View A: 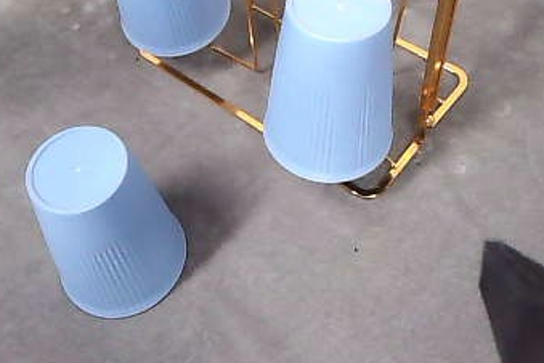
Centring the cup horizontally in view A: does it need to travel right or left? right
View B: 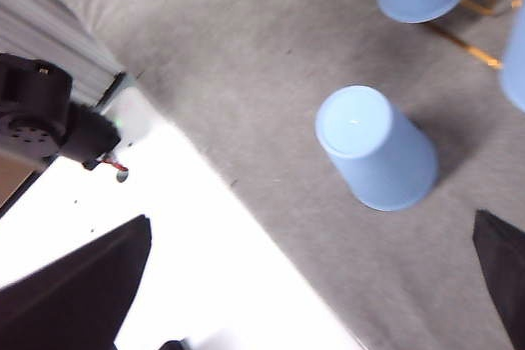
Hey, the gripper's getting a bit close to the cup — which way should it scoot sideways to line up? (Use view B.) right
